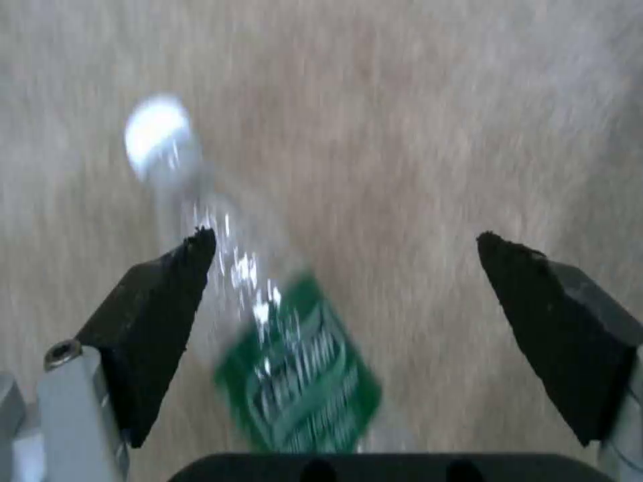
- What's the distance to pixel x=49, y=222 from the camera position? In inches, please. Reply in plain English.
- Approximately 6.6 inches.
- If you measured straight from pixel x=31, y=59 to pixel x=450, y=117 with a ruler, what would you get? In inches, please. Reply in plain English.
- Just about 10.8 inches.
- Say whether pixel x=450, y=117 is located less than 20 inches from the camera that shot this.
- Yes
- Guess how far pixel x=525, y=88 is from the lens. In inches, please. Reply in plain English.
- Approximately 11.5 inches.
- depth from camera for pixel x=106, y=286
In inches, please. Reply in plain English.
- Estimated at 6.7 inches.
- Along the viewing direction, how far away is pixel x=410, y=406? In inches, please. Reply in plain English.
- 7.9 inches.
